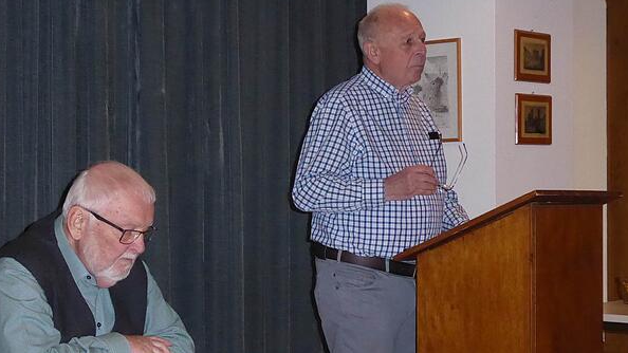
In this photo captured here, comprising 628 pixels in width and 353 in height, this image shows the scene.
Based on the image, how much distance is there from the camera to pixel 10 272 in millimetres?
2508

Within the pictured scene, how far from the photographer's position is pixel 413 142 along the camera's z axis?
3753 mm

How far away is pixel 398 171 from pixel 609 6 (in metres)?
3.79

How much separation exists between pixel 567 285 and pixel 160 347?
3.80 ft

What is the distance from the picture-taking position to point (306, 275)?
4997 mm

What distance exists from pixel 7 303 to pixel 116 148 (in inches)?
67.4

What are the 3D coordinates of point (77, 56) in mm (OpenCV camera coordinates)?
(-885, -449, 3973)

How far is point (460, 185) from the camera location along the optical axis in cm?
497

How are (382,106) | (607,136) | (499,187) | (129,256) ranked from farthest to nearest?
(607,136) > (499,187) > (382,106) > (129,256)

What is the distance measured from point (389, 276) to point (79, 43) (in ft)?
4.81

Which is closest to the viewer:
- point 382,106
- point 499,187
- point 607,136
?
point 382,106

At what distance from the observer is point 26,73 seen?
12.5ft

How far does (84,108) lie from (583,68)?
3.89 meters

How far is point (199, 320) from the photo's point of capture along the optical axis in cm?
445

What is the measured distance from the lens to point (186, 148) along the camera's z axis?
14.4ft

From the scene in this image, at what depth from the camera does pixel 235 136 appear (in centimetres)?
461

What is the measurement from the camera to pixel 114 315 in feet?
9.09

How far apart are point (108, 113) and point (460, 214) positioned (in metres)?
1.39

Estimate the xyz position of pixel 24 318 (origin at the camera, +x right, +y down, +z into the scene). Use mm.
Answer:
(-666, 328, 2444)

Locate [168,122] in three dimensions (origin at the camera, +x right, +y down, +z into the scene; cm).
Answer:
(-59, -22, 432)

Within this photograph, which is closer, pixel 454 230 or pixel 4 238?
pixel 454 230

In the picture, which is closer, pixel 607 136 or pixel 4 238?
pixel 4 238

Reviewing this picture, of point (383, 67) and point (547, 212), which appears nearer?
point (547, 212)
